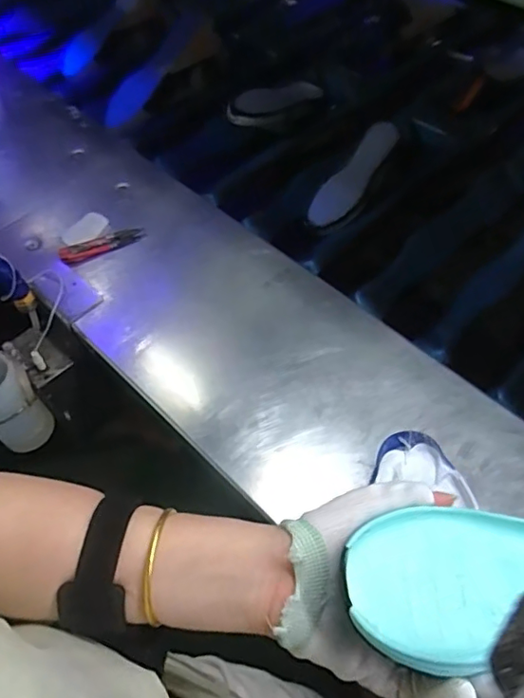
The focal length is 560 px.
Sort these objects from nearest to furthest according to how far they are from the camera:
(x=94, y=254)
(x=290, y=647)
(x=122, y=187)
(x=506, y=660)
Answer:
(x=506, y=660) < (x=290, y=647) < (x=94, y=254) < (x=122, y=187)

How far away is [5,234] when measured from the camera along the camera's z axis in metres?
0.712

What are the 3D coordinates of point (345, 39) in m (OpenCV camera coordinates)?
(0.150, -0.560, 1.002)

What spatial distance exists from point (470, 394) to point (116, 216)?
0.469 m

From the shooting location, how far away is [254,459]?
0.517 meters

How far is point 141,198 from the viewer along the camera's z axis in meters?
0.731

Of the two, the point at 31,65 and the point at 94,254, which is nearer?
the point at 94,254

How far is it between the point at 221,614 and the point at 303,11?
1.104m

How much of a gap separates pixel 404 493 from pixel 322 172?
55.9 cm

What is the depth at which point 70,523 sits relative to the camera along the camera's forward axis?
302mm

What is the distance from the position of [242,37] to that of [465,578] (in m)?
1.014

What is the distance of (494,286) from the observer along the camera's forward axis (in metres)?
0.664

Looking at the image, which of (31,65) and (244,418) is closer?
(244,418)

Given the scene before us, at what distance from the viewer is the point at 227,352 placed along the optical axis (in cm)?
58.9

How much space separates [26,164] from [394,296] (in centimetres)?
54.0

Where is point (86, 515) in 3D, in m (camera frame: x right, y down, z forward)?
(-0.097, 0.092, 0.308)

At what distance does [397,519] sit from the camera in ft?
1.006

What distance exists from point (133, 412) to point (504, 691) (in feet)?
1.903

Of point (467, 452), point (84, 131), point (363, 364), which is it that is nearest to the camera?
point (467, 452)

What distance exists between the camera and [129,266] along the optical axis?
0.658m

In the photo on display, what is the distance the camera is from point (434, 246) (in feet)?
2.376

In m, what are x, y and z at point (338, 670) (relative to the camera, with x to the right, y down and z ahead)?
(0.041, 0.172, 0.297)
